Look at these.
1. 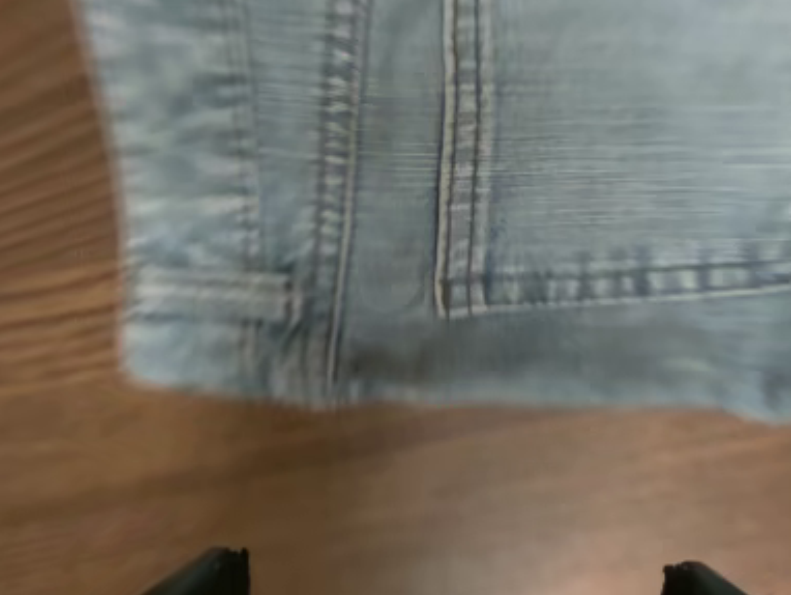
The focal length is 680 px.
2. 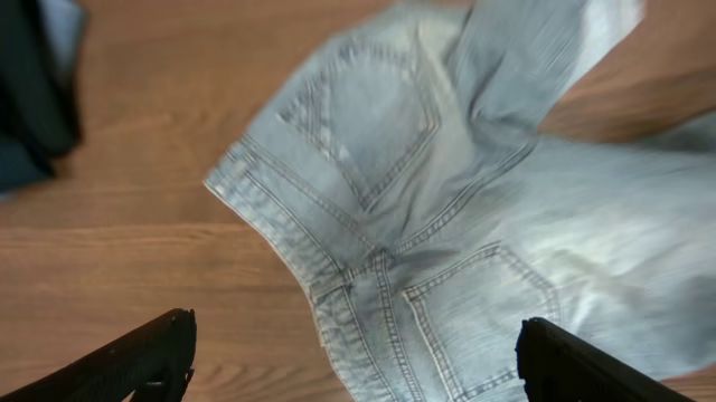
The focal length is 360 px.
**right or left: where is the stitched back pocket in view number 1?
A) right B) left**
A

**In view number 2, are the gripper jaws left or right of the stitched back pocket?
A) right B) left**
B

